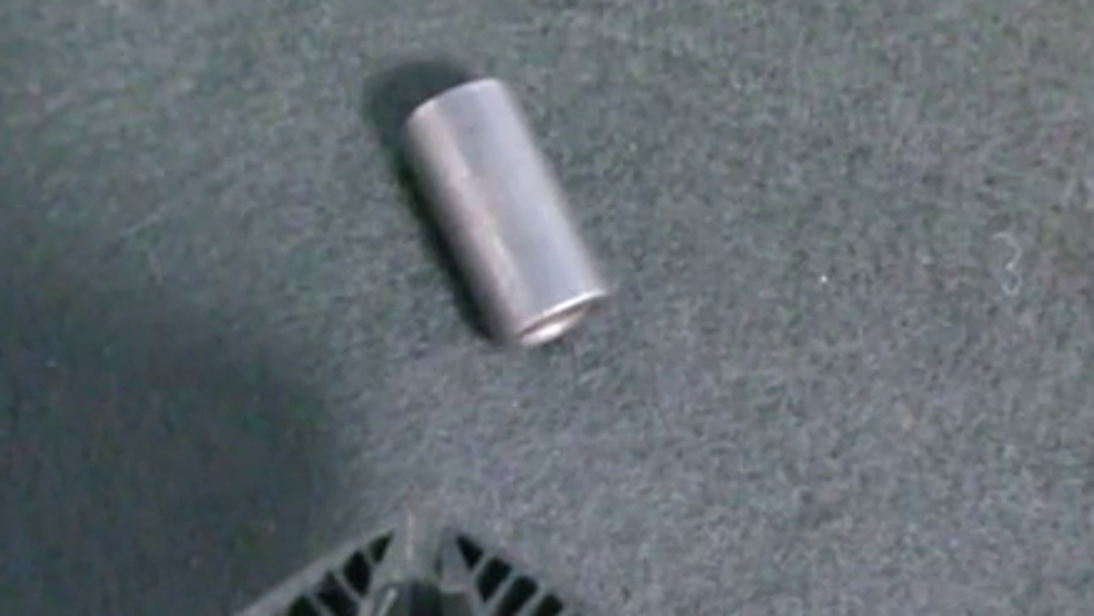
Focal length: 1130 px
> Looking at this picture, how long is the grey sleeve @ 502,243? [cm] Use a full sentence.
The maximum extent of the grey sleeve @ 502,243 is roughly 3.4 cm.
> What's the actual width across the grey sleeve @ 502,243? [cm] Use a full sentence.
Side to side, the width of the grey sleeve @ 502,243 is about 1.6 cm.
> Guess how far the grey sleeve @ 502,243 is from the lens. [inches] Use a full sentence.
Seen from the camera, the grey sleeve @ 502,243 lies at a depth of 5.6 in.
